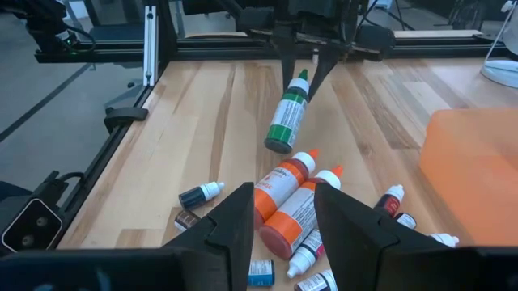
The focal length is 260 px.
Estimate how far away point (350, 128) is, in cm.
37.7
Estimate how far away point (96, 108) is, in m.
1.909
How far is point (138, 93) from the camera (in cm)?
46.3
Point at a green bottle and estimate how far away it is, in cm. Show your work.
Position in the image: (281, 137)
Opposite edges: (278, 106), (303, 115)
Apparent size = √((303 - 278)² + (115 - 106)²) = 27 px
Physical size ≈ 3.1 cm
Depth = focal length · physical size / apparent size = 260 · 3.1 / 27 = 29.9 cm
